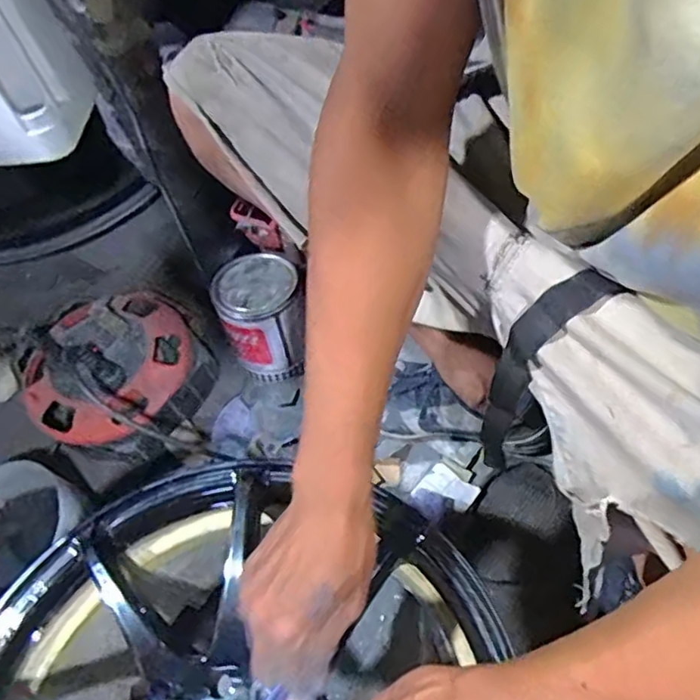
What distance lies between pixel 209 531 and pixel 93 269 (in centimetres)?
55.5

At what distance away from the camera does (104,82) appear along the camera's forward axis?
648mm

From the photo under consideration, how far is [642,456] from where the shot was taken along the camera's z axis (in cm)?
31.8

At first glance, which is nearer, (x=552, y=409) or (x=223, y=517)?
(x=552, y=409)

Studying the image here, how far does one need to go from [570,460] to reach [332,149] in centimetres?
24.2

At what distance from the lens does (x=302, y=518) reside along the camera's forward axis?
39.2 cm

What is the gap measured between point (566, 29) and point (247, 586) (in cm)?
35.2

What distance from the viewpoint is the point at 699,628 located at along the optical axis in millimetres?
233

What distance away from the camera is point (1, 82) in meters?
0.564

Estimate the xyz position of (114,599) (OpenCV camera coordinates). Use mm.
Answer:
(-190, 205, 503)

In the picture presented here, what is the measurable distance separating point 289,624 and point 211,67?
0.411 meters

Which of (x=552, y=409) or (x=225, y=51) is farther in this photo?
(x=225, y=51)

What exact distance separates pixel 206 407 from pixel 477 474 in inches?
13.45

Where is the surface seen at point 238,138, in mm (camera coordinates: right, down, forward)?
(-83, -160, 486)

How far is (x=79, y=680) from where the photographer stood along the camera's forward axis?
535 mm

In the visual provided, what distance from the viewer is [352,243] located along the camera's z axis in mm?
351

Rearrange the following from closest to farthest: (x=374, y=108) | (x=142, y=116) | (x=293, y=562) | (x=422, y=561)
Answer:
(x=374, y=108), (x=293, y=562), (x=422, y=561), (x=142, y=116)

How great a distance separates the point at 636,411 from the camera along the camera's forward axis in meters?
0.327

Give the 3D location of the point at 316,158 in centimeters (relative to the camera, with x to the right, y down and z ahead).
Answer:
(-1.8, -10.8, 35.7)

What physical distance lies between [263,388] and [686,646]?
1.978 ft

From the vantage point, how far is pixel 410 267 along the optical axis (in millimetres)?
367

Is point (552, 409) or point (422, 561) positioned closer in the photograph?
point (552, 409)

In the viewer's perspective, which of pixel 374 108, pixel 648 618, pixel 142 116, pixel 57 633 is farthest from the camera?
pixel 142 116
